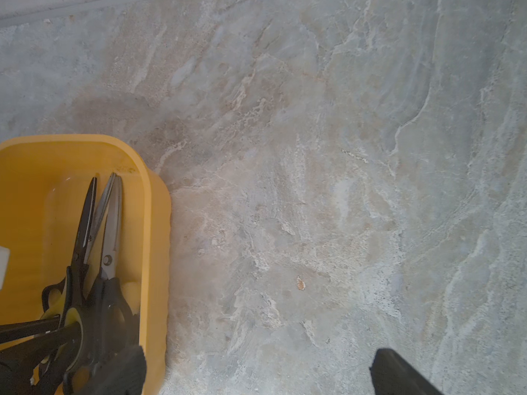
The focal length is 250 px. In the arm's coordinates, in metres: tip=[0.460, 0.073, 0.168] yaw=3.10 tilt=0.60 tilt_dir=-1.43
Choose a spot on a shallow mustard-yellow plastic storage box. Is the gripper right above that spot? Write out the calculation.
Shallow mustard-yellow plastic storage box: pixel (31, 179)
Spot straight below the gripper: (277, 291)
Gap right in the picture ≈ -0.244 m
Gap up in the picture ≈ 0.102 m
Picture right, in the arm's axes = (cos(yaw), sin(yaw)) = (cos(3.10), sin(3.10)) = (-0.999, 0.042)
Picture up, in the arm's axes = (-sin(yaw), cos(yaw)) = (-0.042, -0.999)
Move = gap right × picture right + gap up × picture up = -0.244 × (-0.999, 0.042) + 0.102 × (-0.042, -0.999) = (0.239, -0.112) m
Target = tip + move = (0.460, 0.073) + (0.239, -0.112) = (0.699, -0.039) m
Distance to move = √(0.239² + (-0.112)²) = 0.264 m
Lined up (within 0.02 m)? 0.264 ≥ 0.02, so no
